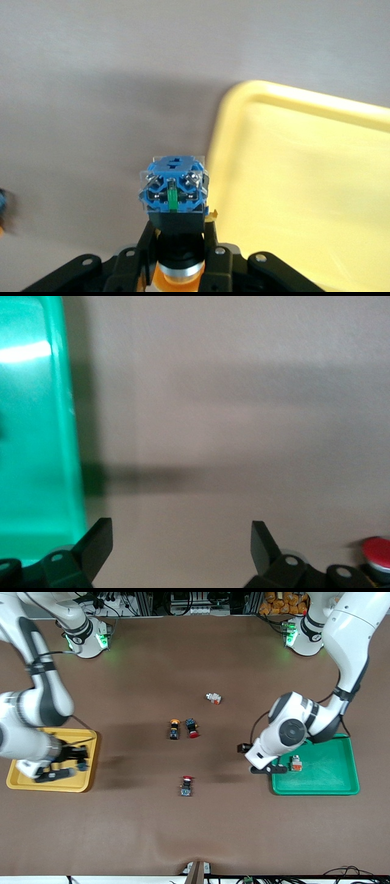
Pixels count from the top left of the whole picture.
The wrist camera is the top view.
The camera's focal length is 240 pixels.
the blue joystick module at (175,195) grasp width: 3.5 cm
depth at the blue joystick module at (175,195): 11.9 cm
